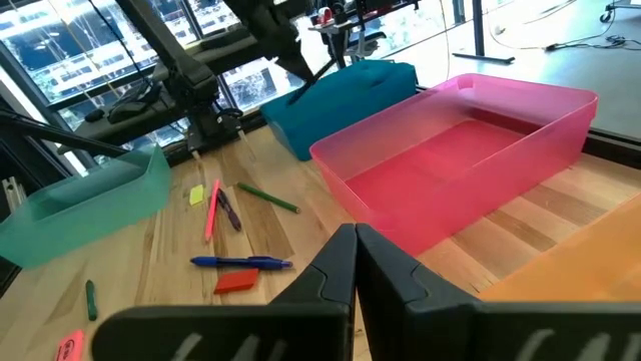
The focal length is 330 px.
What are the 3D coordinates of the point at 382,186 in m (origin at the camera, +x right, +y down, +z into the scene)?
(0.069, 0.005, 0.411)

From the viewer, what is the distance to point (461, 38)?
361.0 cm

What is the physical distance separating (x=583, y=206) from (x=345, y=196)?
219 millimetres

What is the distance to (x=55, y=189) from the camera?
2.086ft

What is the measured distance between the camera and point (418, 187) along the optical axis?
386 millimetres

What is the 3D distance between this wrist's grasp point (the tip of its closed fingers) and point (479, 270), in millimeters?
206

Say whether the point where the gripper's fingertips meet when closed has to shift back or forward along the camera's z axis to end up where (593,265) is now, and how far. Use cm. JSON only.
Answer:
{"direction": "forward", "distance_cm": 9.4}

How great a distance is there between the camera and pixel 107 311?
1.211ft

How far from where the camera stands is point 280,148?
0.61 m

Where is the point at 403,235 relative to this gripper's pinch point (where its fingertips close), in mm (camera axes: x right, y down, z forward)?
(55, 27, 171)

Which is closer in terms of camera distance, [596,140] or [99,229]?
[596,140]

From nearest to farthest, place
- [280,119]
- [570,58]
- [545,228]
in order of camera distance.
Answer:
[545,228]
[280,119]
[570,58]

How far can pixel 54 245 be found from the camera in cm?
51.0

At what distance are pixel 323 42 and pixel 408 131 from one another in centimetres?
305.6

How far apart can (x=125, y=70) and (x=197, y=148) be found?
312.7cm

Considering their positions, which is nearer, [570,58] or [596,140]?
[596,140]

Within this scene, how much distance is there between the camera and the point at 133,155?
25.55 inches

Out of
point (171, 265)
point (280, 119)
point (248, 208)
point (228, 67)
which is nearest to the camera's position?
point (171, 265)

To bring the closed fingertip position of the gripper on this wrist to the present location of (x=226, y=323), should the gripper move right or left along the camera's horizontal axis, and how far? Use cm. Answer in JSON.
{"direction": "left", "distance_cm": 2.1}

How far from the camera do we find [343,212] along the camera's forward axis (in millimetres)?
394

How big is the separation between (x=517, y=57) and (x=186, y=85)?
3.32m

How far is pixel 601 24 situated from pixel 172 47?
12.484ft

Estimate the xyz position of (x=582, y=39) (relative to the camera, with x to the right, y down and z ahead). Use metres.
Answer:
(2.225, -1.240, 2.806)

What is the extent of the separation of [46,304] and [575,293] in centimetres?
57.4

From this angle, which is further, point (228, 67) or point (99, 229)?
point (228, 67)

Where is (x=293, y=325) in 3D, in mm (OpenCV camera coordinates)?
(-4, 16, 35)

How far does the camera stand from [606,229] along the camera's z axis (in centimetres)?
19.3
